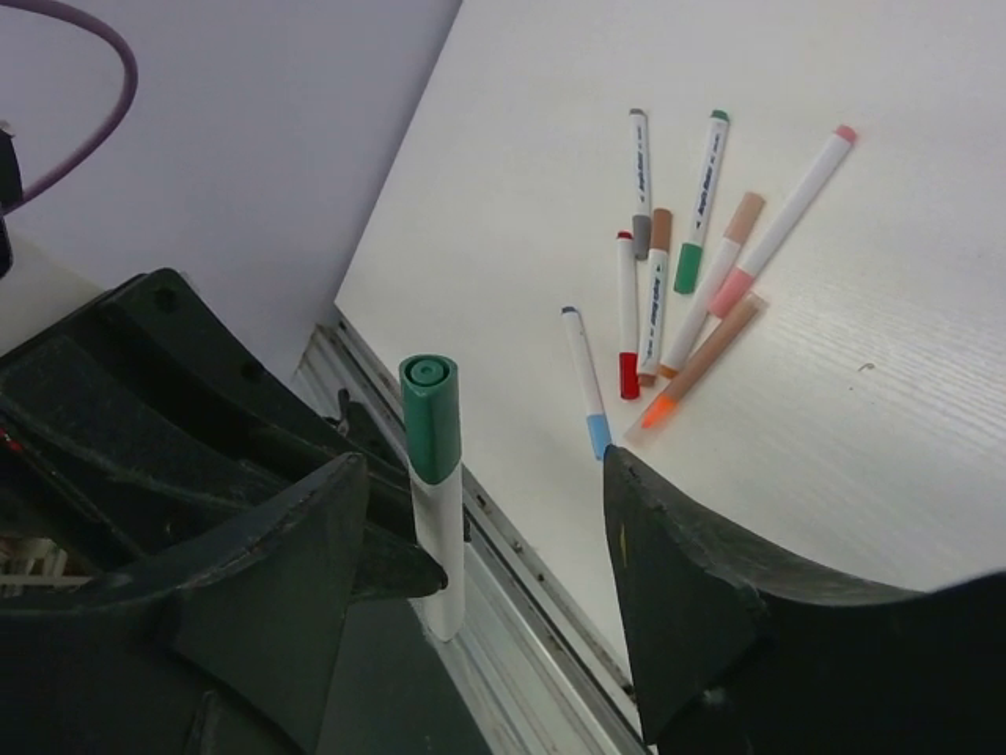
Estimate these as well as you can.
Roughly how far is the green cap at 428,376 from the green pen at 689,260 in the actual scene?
305 mm
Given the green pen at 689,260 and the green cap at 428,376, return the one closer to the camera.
the green cap
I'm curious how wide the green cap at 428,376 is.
12 mm
